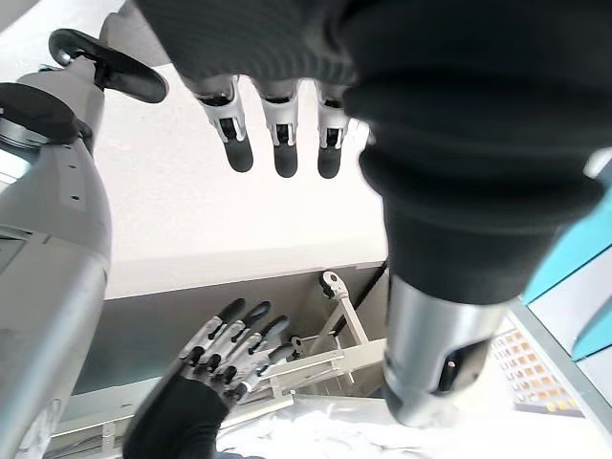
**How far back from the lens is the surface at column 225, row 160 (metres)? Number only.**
0.870

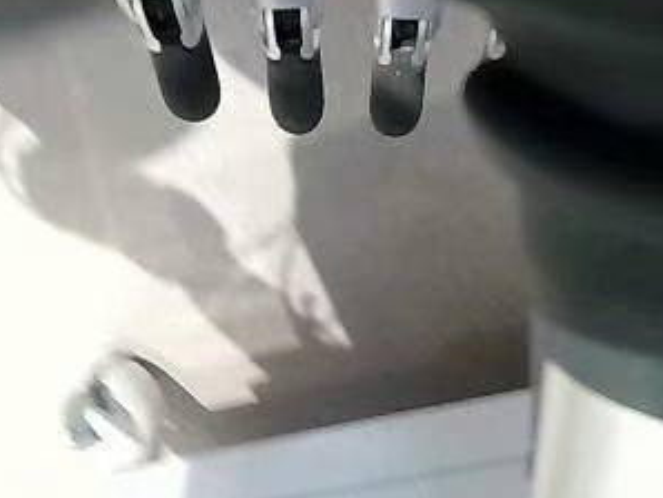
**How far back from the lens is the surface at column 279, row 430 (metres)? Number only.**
0.817

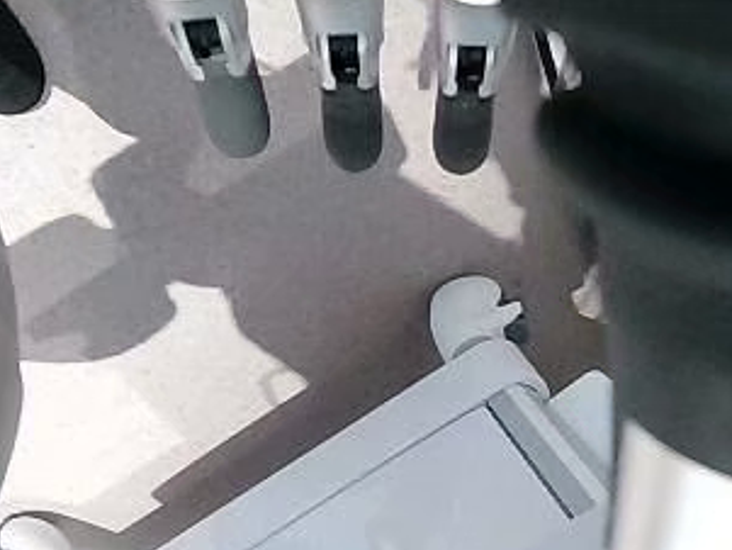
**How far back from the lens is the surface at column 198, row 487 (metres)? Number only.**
0.906

